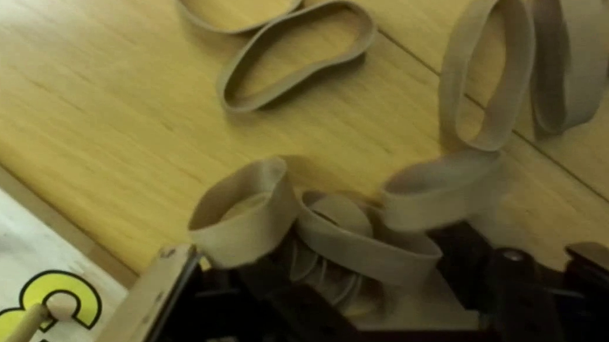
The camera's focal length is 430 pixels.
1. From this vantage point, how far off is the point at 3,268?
roughly 5 inches
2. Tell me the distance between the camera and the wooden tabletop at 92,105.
roughly 5 inches
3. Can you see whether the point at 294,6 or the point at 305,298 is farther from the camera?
the point at 294,6
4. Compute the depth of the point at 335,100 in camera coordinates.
roughly 6 inches
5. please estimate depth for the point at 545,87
roughly 6 inches
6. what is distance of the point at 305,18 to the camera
roughly 6 inches
